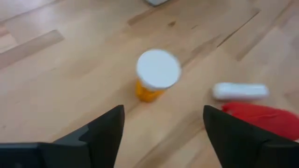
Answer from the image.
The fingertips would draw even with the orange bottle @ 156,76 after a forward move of 1.9 in.
